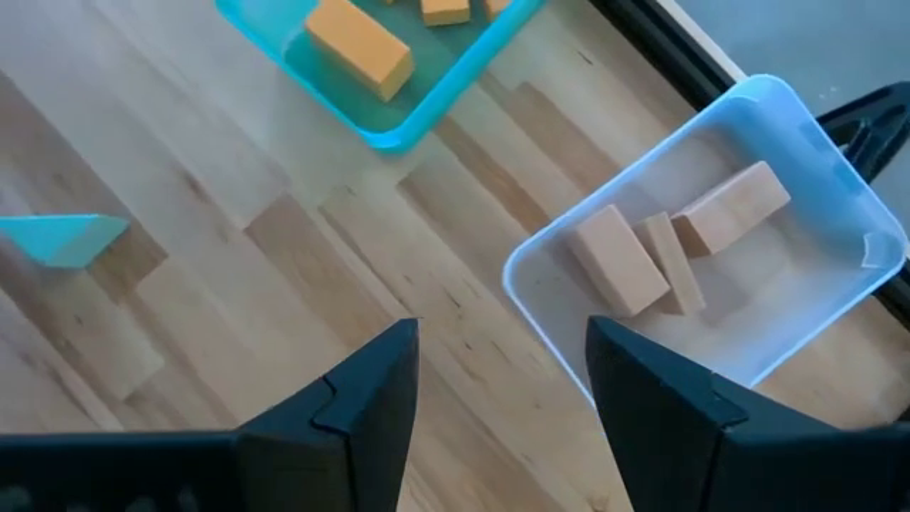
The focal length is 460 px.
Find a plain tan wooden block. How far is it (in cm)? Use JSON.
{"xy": [750, 196], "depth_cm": 27.2}
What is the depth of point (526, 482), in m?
0.290
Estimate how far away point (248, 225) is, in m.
0.294
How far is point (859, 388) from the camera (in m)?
0.299
